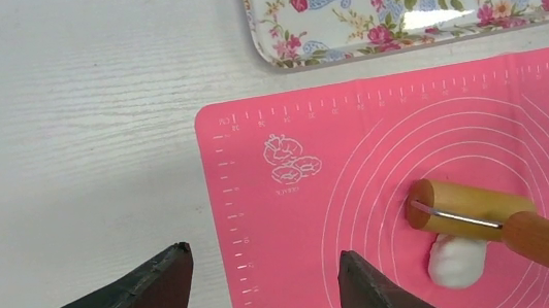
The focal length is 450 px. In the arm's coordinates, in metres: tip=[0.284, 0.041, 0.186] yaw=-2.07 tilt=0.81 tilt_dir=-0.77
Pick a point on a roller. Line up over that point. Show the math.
Roller: at (449, 208)
Going straight down, the gripper lands at: (206, 203)
Error right in the image ≈ 0.176 m
Error up in the image ≈ -0.003 m
Image right, in the arm's axes = (cos(yaw), sin(yaw)) = (cos(-2.07), sin(-2.07)) = (-0.479, -0.878)
Image up, in the arm's axes = (-sin(yaw), cos(yaw)) = (0.878, -0.479)
Move = error right × image right + error up × image up = 0.176 × (-0.479, -0.878) + (-0.003) × (0.878, -0.479) = (-0.087, -0.153) m
New position = tip + move = (0.284, 0.041) + (-0.087, -0.153) = (0.197, -0.112) m
Length of the move = √((-0.087)² + (-0.153)²) = 0.176 m
Already lined up (within 0.02 m)? 0.176 ≥ 0.02, so no
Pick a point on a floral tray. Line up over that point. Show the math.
Floral tray: at (336, 7)
Going straight down, the gripper lands at: (206, 203)
Error right in the image ≈ 0.096 m
Error up in the image ≈ 0.143 m
Image right, in the arm's axes = (cos(yaw), sin(yaw)) = (cos(-2.07), sin(-2.07)) = (-0.479, -0.878)
Image up, in the arm's axes = (-sin(yaw), cos(yaw)) = (0.878, -0.479)
Move = error right × image right + error up × image up = 0.096 × (-0.479, -0.878) + 0.143 × (0.878, -0.479) = (0.080, -0.153) m
New position = tip + move = (0.284, 0.041) + (0.080, -0.153) = (0.364, -0.112) m
Length of the move = √(0.080² + (-0.153)²) = 0.173 m
Already lined up (within 0.02 m)? 0.173 ≥ 0.02, so no
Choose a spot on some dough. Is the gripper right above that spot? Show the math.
Dough: at (458, 253)
Going straight down, the gripper lands at: (206, 203)
Error right in the image ≈ 0.199 m
Error up in the image ≈ -0.043 m
Image right, in the arm's axes = (cos(yaw), sin(yaw)) = (cos(-2.07), sin(-2.07)) = (-0.479, -0.878)
Image up, in the arm's axes = (-sin(yaw), cos(yaw)) = (0.878, -0.479)
Move = error right × image right + error up × image up = 0.199 × (-0.479, -0.878) + (-0.043) × (0.878, -0.479) = (-0.133, -0.154) m
New position = tip + move = (0.284, 0.041) + (-0.133, -0.154) = (0.151, -0.113) m
Length of the move = √((-0.133)² + (-0.154)²) = 0.203 m
Lined up (within 0.02 m)? 0.203 ≥ 0.02, so no
